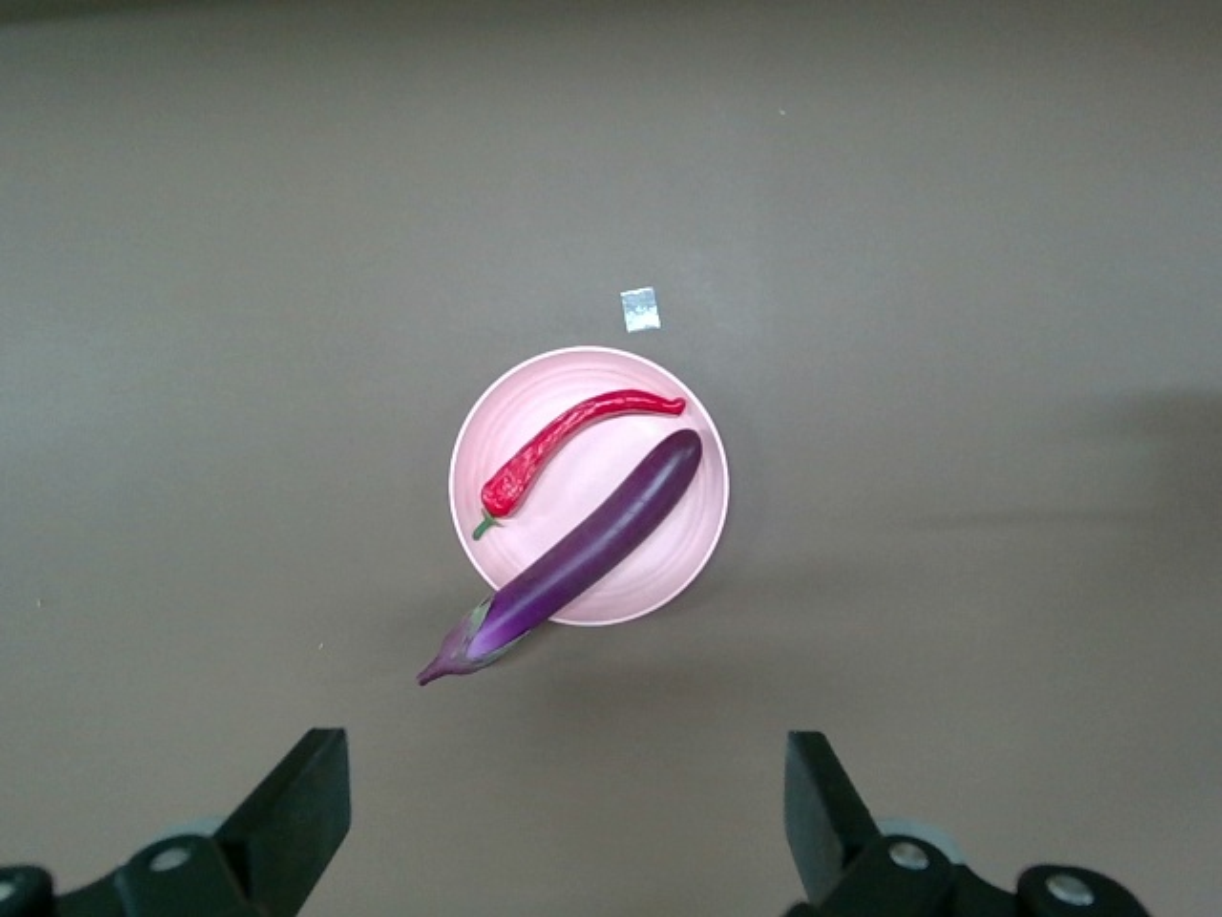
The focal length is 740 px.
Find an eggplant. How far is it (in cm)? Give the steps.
Pixel: (655, 486)
Edge pixels: (447, 674), (701, 448)
Apparent span = √((701 − 447)² + (674 − 448)²) = 340 px
Physical span ≈ 22.9 cm
Distance = focal length × physical span / apparent span = 740 × 22.9 / 340 = 49.8 cm
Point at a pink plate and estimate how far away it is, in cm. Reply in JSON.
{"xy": [548, 383], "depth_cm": 53.0}
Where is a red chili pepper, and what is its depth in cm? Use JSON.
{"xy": [510, 482], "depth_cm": 52.0}
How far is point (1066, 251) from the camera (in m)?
0.524
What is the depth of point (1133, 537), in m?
0.533
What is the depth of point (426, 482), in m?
0.552
